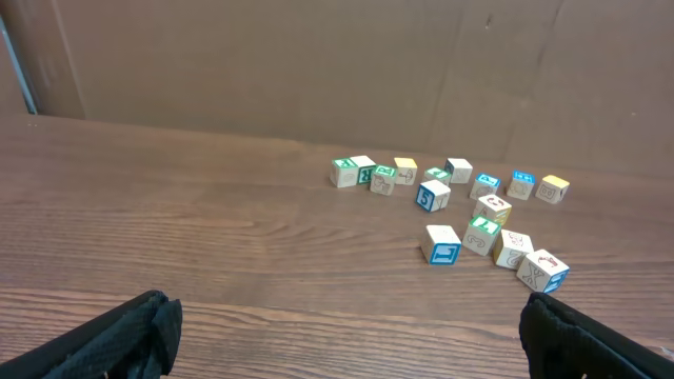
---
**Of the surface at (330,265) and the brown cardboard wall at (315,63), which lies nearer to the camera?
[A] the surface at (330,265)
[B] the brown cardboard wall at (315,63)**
[A] the surface at (330,265)

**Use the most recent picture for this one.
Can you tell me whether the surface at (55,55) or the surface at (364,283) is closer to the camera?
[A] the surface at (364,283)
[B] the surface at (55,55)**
[A] the surface at (364,283)

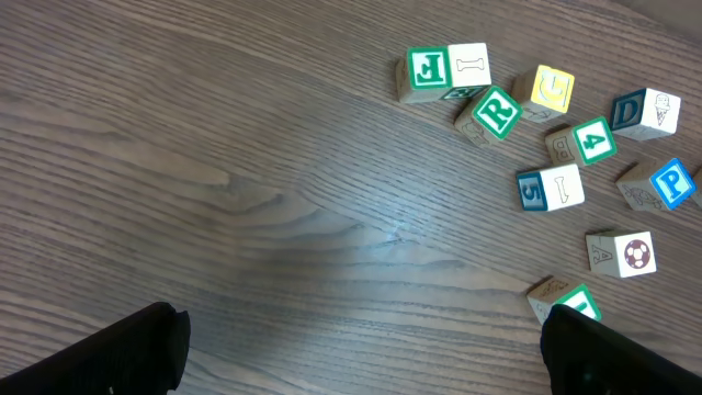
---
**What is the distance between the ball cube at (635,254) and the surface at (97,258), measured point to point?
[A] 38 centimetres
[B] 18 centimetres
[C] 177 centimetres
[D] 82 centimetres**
[A] 38 centimetres

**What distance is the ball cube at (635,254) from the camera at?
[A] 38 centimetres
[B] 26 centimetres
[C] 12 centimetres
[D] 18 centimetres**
[B] 26 centimetres

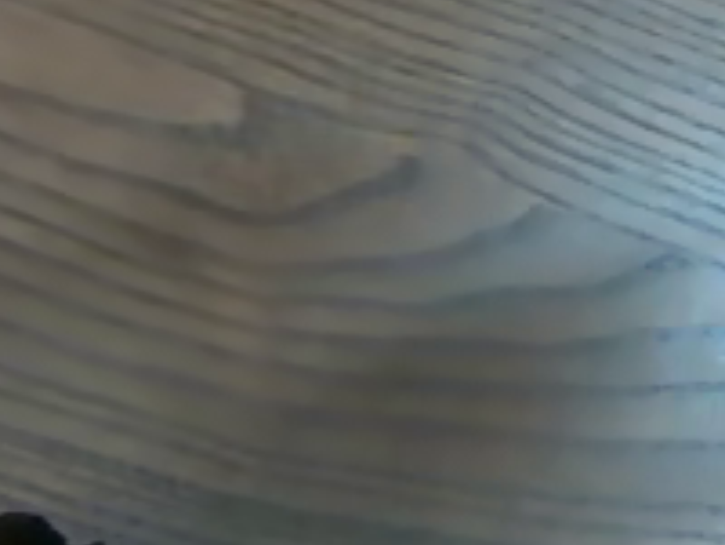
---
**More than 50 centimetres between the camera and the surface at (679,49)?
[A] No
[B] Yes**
[A] No

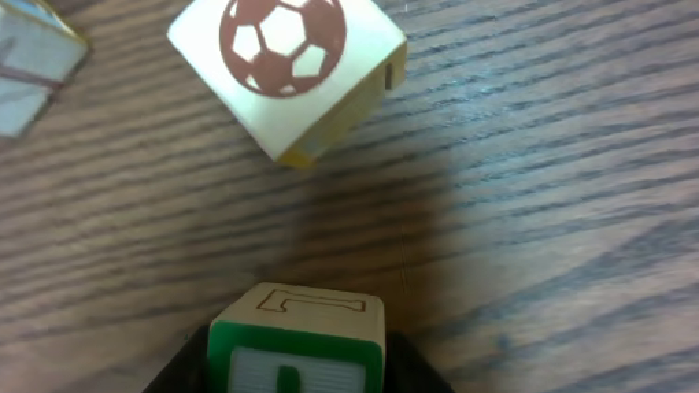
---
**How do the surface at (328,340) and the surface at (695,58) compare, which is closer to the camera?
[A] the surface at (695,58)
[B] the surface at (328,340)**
[B] the surface at (328,340)

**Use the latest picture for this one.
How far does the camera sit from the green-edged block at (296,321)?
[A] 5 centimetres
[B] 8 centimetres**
[B] 8 centimetres

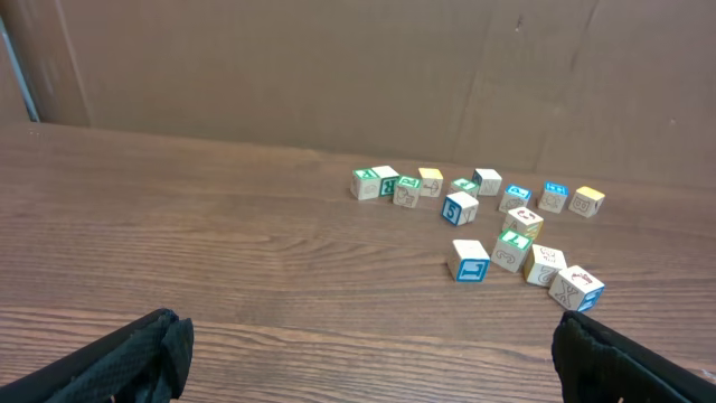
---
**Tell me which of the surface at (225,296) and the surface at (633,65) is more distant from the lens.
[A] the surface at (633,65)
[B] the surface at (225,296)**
[A] the surface at (633,65)

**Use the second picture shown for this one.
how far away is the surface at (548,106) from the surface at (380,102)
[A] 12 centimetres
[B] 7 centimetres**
[A] 12 centimetres

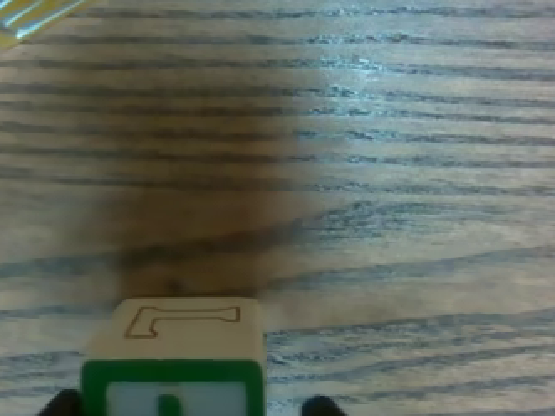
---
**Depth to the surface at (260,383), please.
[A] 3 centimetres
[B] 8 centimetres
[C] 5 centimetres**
[B] 8 centimetres

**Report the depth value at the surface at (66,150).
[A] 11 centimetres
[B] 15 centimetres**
[A] 11 centimetres

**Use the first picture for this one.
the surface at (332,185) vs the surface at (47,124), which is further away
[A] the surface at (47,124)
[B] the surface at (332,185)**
[A] the surface at (47,124)

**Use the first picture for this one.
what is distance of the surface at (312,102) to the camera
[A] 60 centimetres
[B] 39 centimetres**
[A] 60 centimetres

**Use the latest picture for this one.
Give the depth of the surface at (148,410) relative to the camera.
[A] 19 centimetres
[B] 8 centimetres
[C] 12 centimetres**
[B] 8 centimetres

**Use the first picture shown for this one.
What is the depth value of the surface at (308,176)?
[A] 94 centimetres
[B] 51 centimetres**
[B] 51 centimetres

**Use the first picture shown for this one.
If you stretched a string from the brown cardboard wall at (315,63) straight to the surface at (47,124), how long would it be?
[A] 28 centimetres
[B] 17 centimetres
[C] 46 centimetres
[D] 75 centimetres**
[C] 46 centimetres

